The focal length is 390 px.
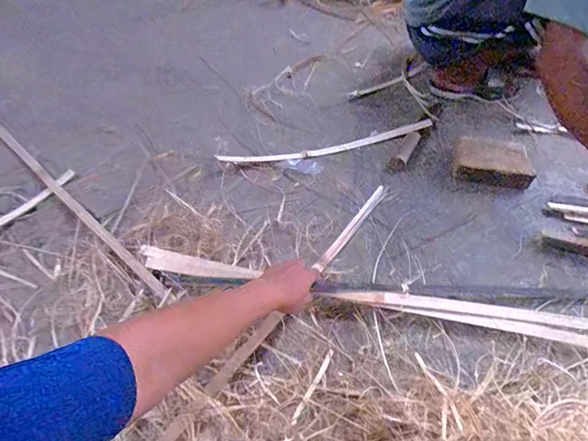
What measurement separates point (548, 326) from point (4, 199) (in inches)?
42.28

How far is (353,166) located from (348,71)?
0.368 meters

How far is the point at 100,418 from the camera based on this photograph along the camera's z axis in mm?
325

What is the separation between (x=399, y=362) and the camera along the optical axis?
0.654 meters

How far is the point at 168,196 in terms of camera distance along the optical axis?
792 mm

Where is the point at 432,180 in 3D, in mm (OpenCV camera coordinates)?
(314, -91, 868)

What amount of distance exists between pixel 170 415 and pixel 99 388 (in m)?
0.305

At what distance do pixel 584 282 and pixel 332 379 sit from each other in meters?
0.520

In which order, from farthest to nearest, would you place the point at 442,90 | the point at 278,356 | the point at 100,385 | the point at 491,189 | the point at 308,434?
the point at 442,90
the point at 491,189
the point at 278,356
the point at 308,434
the point at 100,385

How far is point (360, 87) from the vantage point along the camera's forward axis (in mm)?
1070

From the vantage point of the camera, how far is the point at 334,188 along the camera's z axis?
2.858 feet

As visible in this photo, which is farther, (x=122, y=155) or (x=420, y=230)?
(x=122, y=155)

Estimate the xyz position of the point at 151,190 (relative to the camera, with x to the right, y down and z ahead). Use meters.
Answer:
(-0.297, -0.063, 0.847)

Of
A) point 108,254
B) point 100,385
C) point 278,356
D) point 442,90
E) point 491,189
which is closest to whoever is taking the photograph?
point 100,385

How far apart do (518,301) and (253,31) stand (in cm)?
108.6

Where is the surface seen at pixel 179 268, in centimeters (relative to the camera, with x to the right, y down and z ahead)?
(-20.6, 8.7, 72.8)

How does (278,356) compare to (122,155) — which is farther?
(122,155)

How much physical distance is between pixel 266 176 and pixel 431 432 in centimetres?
57.6

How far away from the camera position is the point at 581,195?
833mm

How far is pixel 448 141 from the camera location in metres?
0.924

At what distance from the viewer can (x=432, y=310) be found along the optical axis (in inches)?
27.01

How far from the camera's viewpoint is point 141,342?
376 millimetres

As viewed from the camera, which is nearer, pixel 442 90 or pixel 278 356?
pixel 278 356
